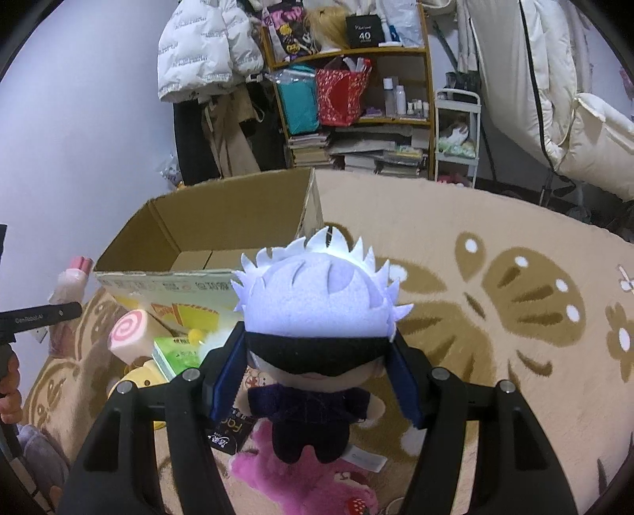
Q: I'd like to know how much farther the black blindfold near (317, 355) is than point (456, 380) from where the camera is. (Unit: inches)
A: 0.9 inches
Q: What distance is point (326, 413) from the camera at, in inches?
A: 3.6 inches
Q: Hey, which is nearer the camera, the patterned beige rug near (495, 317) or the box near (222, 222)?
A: The patterned beige rug
